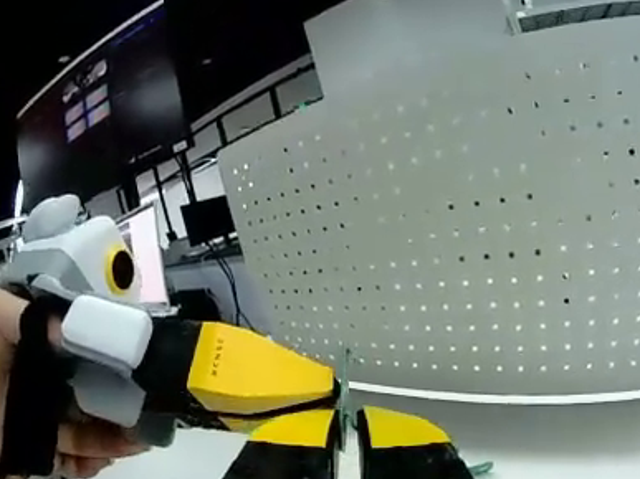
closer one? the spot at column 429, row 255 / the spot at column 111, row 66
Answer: the spot at column 429, row 255
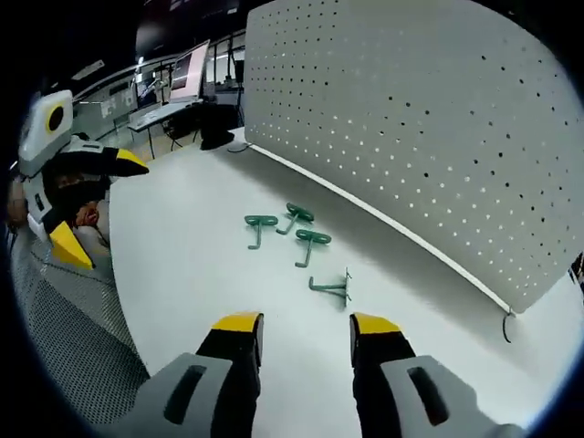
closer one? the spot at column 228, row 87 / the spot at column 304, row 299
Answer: the spot at column 304, row 299
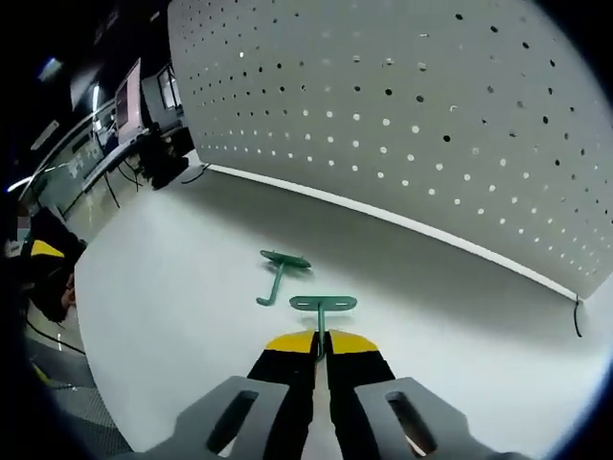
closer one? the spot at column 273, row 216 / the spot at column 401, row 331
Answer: the spot at column 401, row 331
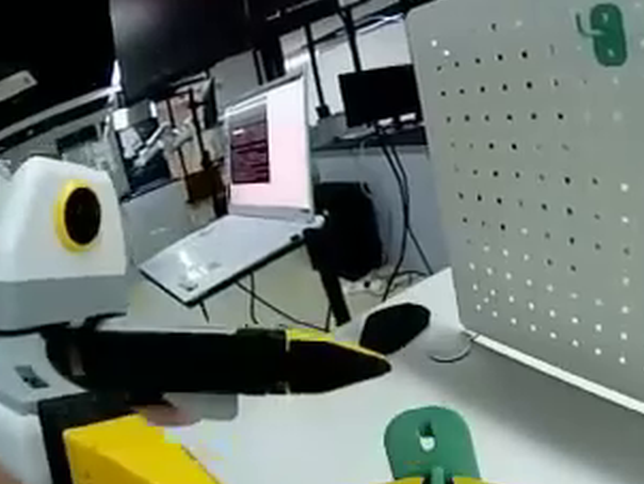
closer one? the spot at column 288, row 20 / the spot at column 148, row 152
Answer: the spot at column 288, row 20
